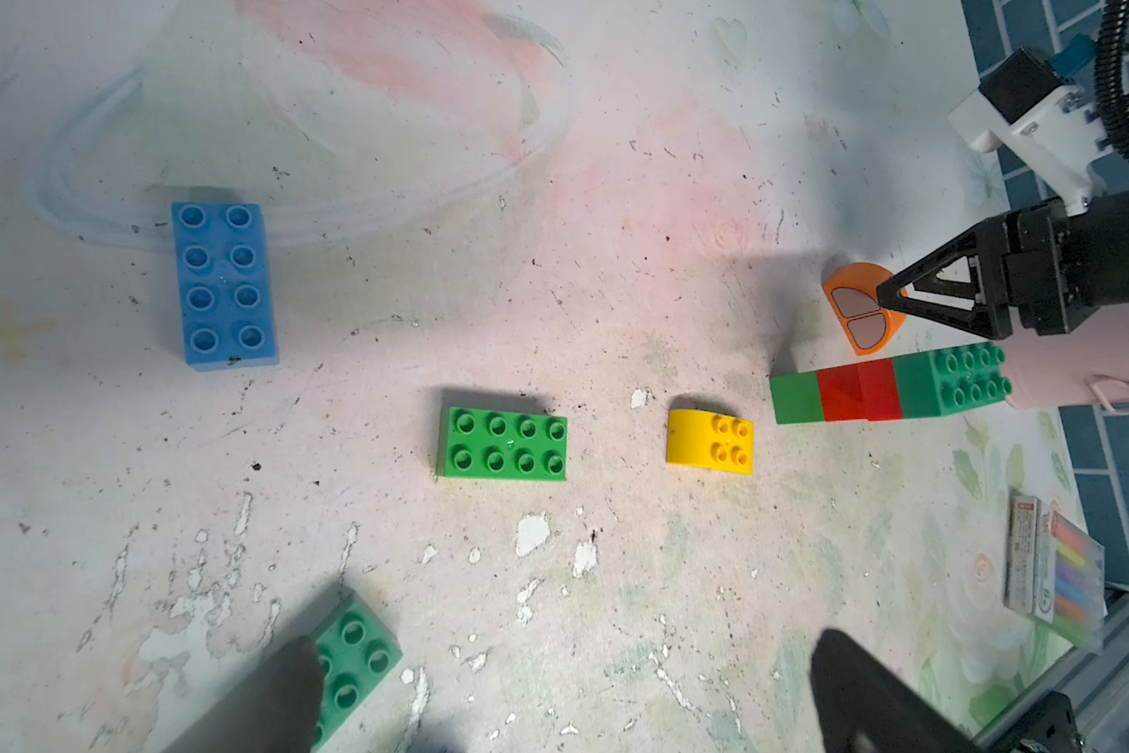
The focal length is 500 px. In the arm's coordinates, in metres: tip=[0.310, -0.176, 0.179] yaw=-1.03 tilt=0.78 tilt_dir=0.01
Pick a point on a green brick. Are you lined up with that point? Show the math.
Green brick: pixel (362, 652)
Spot straight below the gripper: (410, 530)
Error right in the picture ≈ -0.021 m
Error up in the picture ≈ -0.042 m
Picture right, in the arm's axes = (cos(yaw), sin(yaw)) = (cos(-1.03), sin(-1.03)) = (0.515, -0.857)
Picture up, in the arm's axes = (-sin(yaw), cos(yaw)) = (0.857, 0.515)
Move = error right · picture right + error up · picture up = -0.021 · (0.515, -0.857) + (-0.042) · (0.857, 0.515) = (-0.047, -0.004) m
Goal = tip + move = (0.310, -0.176) + (-0.047, -0.004) = (0.263, -0.180) m
Distance to move = √((-0.047)² + (-0.004)²) = 0.047 m
Lined up (within 0.02 m)? 0.047 ≥ 0.02, so no
